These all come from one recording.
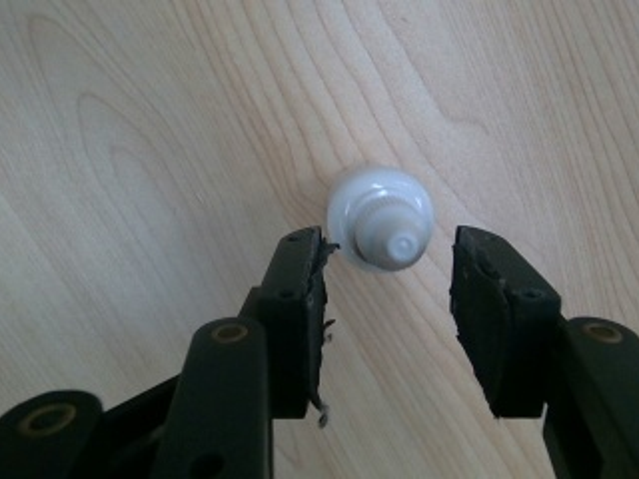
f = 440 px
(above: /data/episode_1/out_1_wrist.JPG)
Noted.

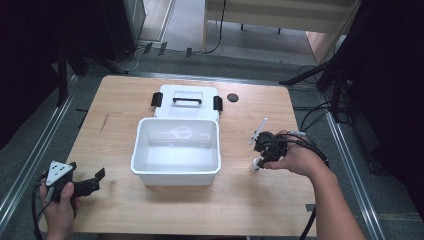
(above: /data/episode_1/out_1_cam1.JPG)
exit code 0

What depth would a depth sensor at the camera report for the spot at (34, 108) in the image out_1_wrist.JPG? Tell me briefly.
Somewhere near 165 mm.

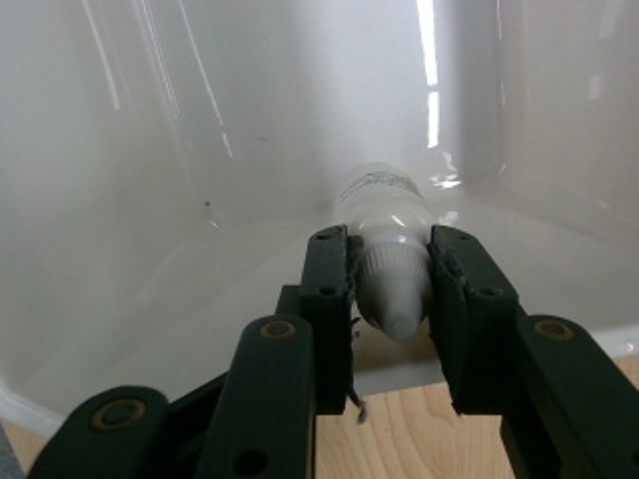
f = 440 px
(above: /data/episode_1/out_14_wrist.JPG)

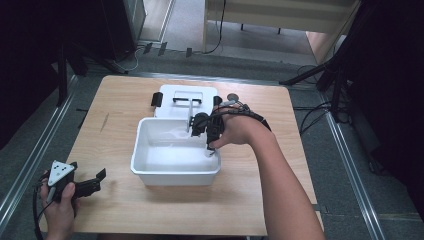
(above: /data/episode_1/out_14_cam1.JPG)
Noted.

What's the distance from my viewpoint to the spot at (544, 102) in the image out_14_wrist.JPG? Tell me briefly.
167 mm or so.

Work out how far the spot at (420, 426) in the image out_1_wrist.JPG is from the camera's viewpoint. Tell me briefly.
187 mm from the camera.

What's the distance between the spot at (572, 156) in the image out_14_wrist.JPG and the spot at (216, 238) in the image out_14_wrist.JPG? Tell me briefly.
Just about 154 mm.

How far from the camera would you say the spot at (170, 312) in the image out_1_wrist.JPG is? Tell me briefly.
Depth: 179 mm.

